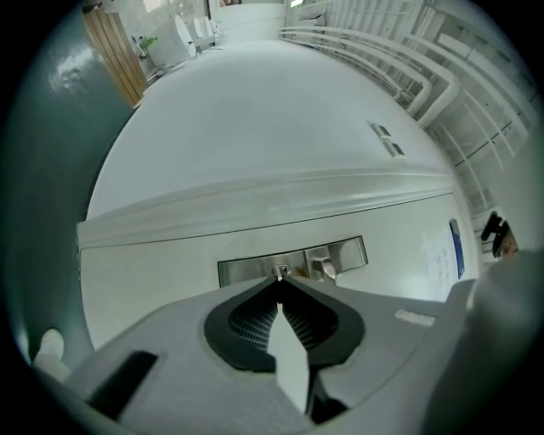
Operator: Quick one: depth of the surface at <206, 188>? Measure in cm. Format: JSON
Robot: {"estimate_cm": 25.7}
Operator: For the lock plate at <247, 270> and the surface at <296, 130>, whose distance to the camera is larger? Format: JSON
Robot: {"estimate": "surface at <296, 130>"}
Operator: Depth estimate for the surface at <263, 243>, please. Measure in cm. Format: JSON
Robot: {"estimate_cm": 25.1}
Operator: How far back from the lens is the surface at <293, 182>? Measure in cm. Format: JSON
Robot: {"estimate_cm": 29.1}
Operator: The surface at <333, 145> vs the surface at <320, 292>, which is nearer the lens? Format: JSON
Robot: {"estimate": "surface at <320, 292>"}
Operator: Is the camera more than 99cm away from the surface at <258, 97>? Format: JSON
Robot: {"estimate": false}
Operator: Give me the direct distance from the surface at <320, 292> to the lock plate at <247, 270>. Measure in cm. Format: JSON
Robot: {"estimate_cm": 18.1}
